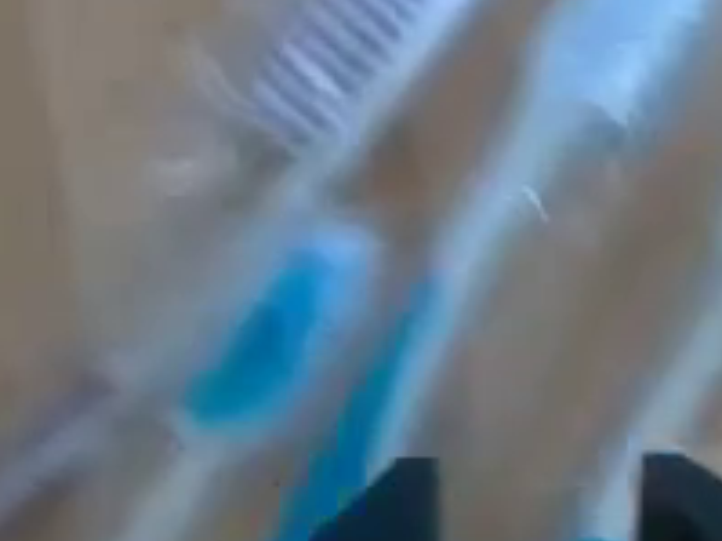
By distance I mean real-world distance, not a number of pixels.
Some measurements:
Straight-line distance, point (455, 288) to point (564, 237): 0.6 inches.
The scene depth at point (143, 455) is 5.8 inches.
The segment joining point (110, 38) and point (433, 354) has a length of 2.4 inches.
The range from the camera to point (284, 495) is 5.7 inches.
